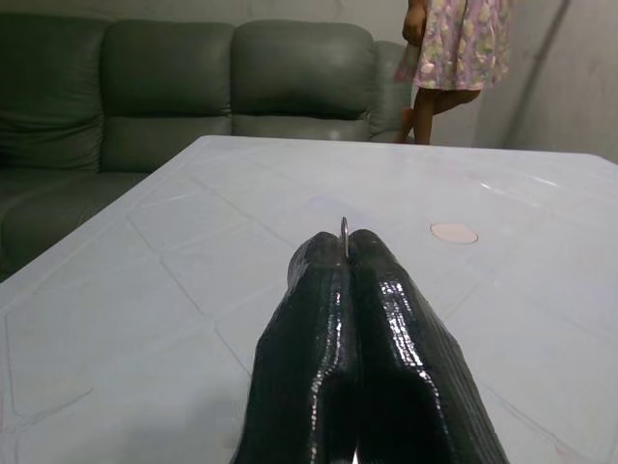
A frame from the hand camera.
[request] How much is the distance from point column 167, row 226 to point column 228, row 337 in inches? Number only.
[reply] 7.5
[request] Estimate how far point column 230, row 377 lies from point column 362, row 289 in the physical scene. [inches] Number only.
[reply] 7.3
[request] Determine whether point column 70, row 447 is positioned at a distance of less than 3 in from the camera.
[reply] No
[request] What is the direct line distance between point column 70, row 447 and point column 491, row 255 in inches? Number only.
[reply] 14.1
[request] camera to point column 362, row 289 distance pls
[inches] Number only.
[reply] 2.8
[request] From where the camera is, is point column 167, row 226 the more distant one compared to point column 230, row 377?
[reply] Yes
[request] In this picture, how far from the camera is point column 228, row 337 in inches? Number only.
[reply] 10.2
